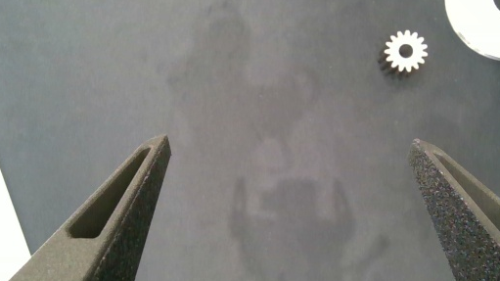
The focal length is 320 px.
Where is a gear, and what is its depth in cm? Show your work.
Pixel: (405, 53)
Endpoints: (399, 73), (411, 33)
Span in the image = √((411 − 399)² + (73 − 33)²) = 42 px
Physical span ≈ 4.2 cm
Distance = focal length × physical span ÷ span in the image = 320 × 4.2 ÷ 42 = 32.0 cm
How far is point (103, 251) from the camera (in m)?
0.07
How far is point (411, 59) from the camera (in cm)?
32.0
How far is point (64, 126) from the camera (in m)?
0.36
